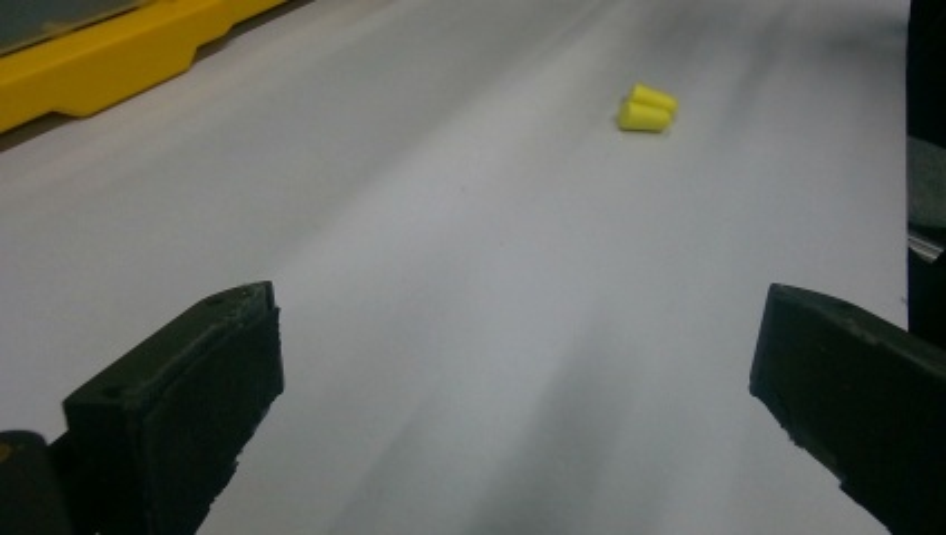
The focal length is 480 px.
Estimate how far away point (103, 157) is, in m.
0.183
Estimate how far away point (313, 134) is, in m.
0.204
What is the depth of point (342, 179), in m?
0.190
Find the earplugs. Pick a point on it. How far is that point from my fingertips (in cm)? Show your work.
Where the fingertips would meet: pixel (516, 295), depth ≈ 11.2 cm
Earplugs: pixel (650, 108), depth ≈ 22.9 cm
Forward = object depth − fingertip depth = 22.9 − 11.2 = 11.7 cm
Right of the fingertips ≈ 7.5 cm
Down from the fingertips ≈ -8.2 cm
Distance = √(forward² + right² + down²) = √(11.7² + 7.5² + (-8.2)²) = 16.1 cm
